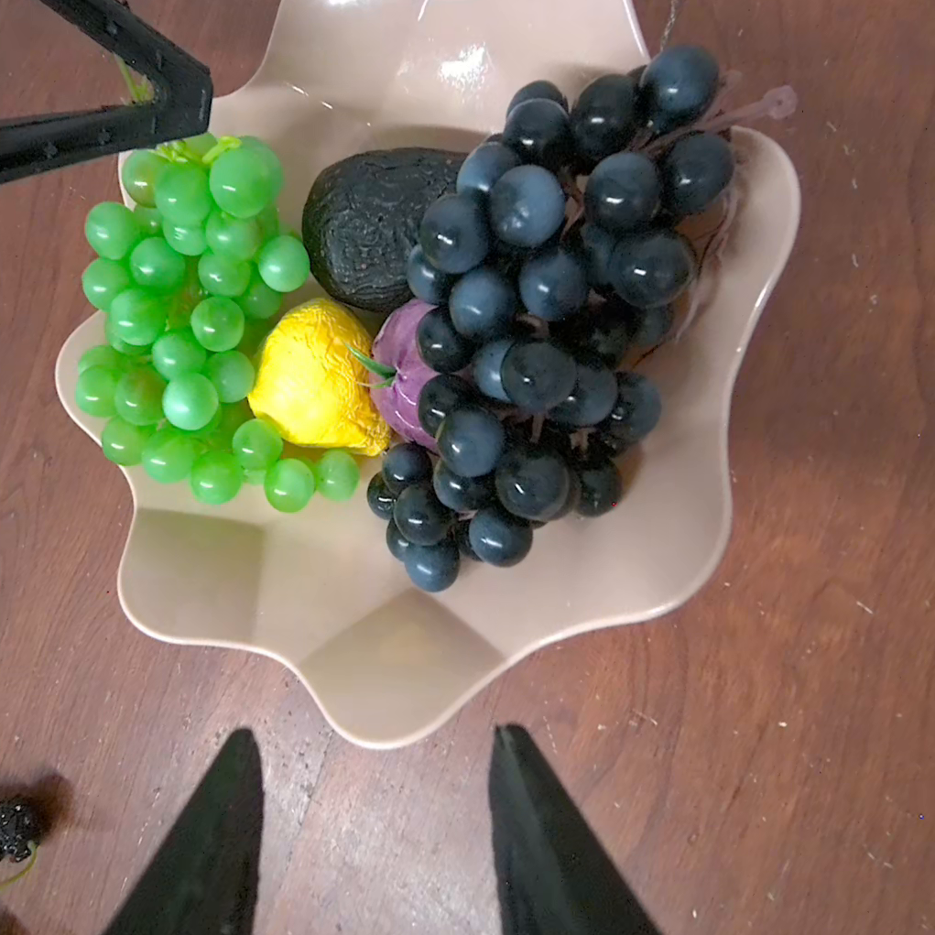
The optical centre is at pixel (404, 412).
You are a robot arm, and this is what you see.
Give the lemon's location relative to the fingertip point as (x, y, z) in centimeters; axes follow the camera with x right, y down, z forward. (-2.3, -5.7, 13.0)
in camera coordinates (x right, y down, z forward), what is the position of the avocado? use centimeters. (-0.2, -7.0, 21.5)
